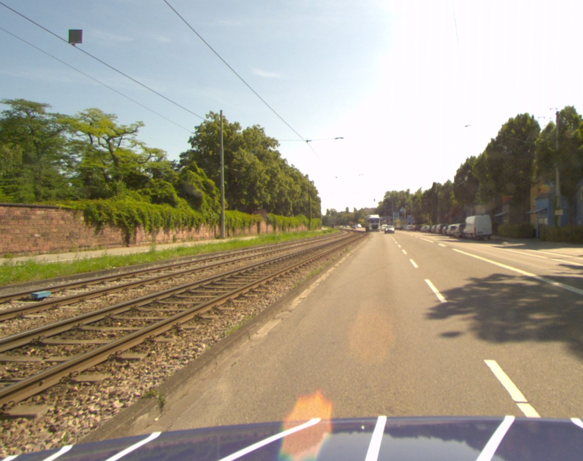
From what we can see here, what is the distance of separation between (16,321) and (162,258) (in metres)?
9.21

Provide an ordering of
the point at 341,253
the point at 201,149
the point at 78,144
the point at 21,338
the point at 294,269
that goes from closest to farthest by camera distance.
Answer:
the point at 21,338 < the point at 294,269 < the point at 341,253 < the point at 78,144 < the point at 201,149

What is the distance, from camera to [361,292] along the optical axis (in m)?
9.07

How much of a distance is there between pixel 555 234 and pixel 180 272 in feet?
89.5

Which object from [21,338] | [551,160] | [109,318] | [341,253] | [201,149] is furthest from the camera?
[201,149]

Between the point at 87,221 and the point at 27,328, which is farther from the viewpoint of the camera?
the point at 87,221

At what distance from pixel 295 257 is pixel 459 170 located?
48524 millimetres

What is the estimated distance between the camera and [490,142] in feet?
126

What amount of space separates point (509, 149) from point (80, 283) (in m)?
37.4

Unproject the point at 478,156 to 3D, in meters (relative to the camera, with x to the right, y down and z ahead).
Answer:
(26.77, -10.56, 49.08)

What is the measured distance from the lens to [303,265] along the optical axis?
15.1 m

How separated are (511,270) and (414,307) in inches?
256

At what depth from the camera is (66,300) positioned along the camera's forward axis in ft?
33.9

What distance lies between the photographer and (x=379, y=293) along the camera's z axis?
28.3 ft

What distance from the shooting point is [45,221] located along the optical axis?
19.2 metres

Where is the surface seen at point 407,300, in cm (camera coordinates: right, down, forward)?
(250, 150, 769)

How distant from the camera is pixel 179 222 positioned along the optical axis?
29402mm

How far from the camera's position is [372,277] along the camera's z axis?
11274 millimetres

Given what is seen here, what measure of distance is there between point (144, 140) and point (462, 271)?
40187 mm

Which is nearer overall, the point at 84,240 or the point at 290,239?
the point at 84,240

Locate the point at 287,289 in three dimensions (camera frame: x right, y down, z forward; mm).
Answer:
(31, 1534, 10029)

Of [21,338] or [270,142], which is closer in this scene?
[21,338]

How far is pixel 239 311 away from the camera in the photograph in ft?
25.9
